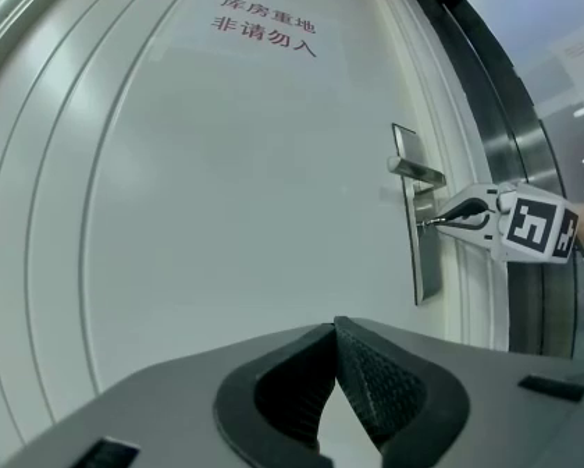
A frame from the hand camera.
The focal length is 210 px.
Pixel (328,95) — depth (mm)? About 298 mm
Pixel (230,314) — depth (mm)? About 216 mm
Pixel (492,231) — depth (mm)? About 199 mm
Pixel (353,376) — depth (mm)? About 86 mm
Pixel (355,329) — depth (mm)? About 93 mm
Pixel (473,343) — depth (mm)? About 286 mm
